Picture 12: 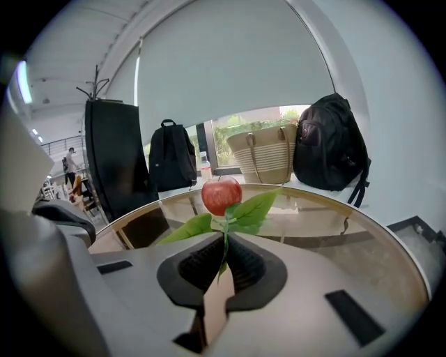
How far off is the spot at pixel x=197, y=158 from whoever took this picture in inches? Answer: 31.7 in.
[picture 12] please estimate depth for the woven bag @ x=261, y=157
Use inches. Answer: 18.7 in.
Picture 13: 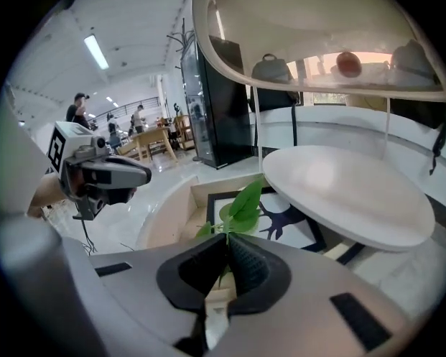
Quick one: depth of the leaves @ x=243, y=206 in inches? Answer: 5.4 in.
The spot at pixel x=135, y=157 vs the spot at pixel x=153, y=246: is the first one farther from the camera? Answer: Yes.
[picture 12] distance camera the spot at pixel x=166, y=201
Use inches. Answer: 12.9 in.
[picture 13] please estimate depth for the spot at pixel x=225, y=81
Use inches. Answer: 25.8 in.
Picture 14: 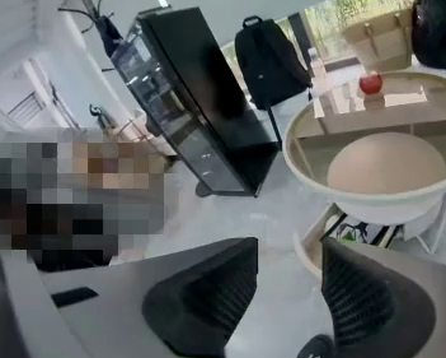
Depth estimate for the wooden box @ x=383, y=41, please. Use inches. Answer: 19.8 in.
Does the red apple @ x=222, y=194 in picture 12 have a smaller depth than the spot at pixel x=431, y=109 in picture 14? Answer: Yes.
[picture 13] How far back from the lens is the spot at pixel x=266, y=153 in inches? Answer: 35.0 in.
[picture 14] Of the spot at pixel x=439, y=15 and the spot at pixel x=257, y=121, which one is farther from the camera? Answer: The spot at pixel x=257, y=121.
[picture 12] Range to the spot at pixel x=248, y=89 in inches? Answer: 20.9 in.
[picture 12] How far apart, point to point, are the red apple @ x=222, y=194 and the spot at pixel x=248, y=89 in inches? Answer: 27.4 in.
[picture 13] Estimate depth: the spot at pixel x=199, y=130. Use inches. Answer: 34.7 in.
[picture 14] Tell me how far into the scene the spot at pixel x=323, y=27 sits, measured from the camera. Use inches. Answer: 30.4 in.
